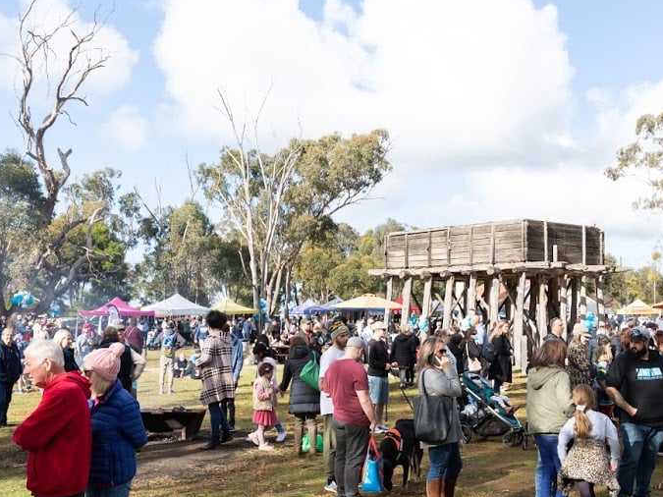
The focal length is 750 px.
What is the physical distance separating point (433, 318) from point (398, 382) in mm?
3936

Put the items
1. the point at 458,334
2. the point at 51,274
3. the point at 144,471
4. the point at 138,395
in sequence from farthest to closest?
the point at 51,274, the point at 138,395, the point at 458,334, the point at 144,471

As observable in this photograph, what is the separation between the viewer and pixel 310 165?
41679 mm

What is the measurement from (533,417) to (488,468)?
324 centimetres

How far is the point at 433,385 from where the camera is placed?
657 cm

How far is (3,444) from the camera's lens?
38.2 feet

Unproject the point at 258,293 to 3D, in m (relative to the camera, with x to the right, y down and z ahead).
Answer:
(-3.51, 2.23, 37.53)

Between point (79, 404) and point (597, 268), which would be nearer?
point (79, 404)

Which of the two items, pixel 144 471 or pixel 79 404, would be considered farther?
pixel 144 471

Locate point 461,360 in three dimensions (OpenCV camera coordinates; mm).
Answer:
(2532, 2195, 14357)

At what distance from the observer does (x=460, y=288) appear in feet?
88.4

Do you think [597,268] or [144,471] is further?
[597,268]

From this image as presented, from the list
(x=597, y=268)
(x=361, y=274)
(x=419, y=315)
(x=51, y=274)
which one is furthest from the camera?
(x=361, y=274)

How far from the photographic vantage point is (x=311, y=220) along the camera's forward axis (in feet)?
139

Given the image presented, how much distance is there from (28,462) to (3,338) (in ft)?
29.9

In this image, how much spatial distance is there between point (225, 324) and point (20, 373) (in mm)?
4349

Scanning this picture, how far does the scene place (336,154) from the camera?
41.9m

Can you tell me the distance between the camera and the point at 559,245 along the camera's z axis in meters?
22.9

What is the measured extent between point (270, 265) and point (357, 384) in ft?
126

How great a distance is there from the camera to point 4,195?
50518 millimetres

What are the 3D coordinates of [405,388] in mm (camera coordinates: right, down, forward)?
(1745, 3300, 17454)

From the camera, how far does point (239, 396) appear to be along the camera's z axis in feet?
58.1

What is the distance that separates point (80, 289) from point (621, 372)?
7132 cm
